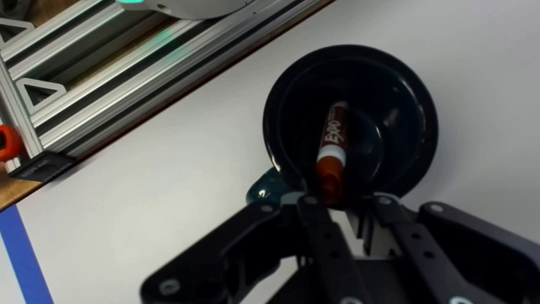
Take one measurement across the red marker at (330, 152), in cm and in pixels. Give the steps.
Real size ≈ 1.5 cm
Edges: (319, 151), (345, 154)
Apparent size = sqrt((345 - 319)^2 + (154 - 151)^2) = 26 px
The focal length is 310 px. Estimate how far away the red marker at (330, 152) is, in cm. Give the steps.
Distance from the camera = focal length * real size / apparent size = 310 * 1.5 / 26 = 17.9 cm
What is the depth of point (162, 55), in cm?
27.4
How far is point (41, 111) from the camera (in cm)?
27.1
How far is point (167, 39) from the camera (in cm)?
27.0
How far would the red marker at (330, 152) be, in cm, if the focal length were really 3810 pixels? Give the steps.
Distance from the camera = focal length * real size / apparent size = 3810 * 1.5 / 26 = 219.8 cm
